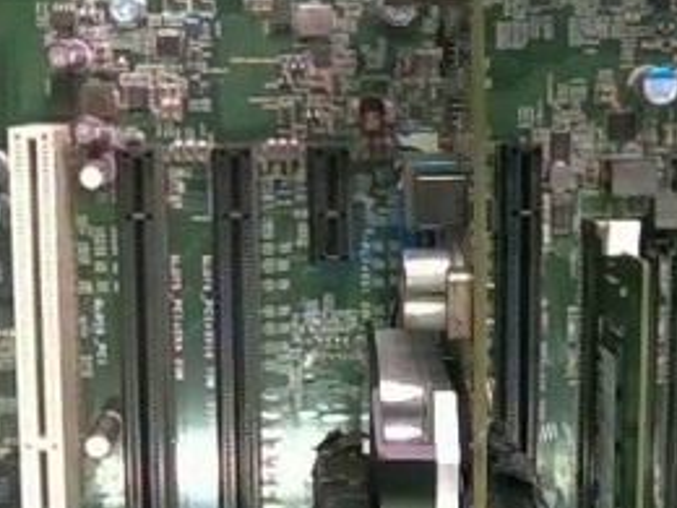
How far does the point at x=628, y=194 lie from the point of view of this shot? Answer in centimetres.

22.2

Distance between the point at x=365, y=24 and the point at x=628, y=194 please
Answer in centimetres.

6.8

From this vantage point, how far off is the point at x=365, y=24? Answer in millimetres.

220

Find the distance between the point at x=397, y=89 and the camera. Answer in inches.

8.7

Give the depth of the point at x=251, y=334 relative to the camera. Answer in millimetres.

230

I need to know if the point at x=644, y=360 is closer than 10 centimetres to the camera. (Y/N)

N

